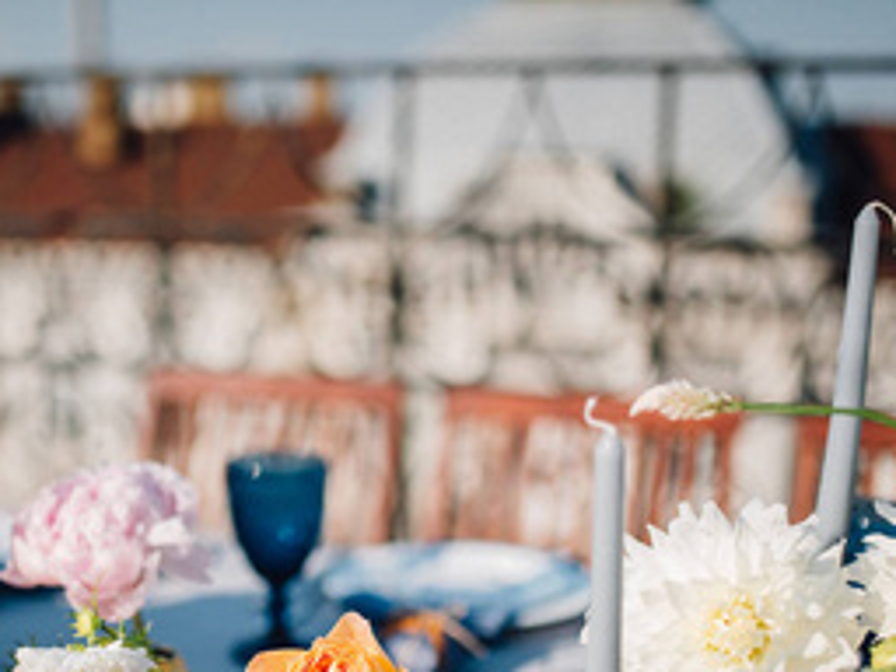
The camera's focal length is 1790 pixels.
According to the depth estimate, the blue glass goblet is 1.37 meters from the camera.
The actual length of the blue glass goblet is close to 0.15 meters.
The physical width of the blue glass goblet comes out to 0.06 meters.
